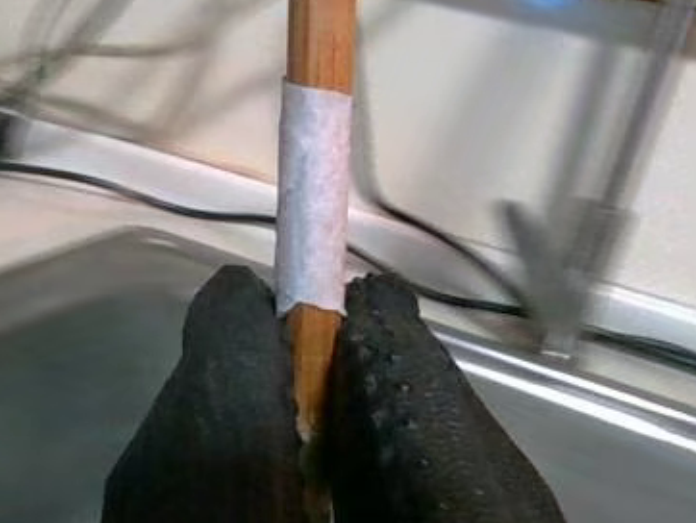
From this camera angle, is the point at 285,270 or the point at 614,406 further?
the point at 614,406

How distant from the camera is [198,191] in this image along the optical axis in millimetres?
526

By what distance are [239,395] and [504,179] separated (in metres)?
0.434

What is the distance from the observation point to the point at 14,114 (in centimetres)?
53.8

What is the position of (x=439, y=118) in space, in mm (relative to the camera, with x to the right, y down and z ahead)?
(55, -89, 487)

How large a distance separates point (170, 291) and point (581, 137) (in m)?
0.255

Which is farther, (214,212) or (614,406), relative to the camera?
(214,212)

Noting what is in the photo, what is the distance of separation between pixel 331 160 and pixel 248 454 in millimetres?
37

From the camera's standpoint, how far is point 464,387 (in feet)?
0.249

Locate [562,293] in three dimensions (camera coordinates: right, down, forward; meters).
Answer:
(0.105, 0.016, 0.397)

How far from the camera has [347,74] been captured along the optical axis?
3.45 inches

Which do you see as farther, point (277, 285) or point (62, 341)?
point (62, 341)

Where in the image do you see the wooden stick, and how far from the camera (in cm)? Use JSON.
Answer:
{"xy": [323, 33], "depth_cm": 8.6}

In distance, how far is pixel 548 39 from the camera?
18.17 inches

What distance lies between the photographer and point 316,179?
0.086m

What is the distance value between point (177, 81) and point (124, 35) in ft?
0.164

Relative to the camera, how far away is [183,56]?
1.702 feet

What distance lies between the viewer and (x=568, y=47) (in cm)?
46.0
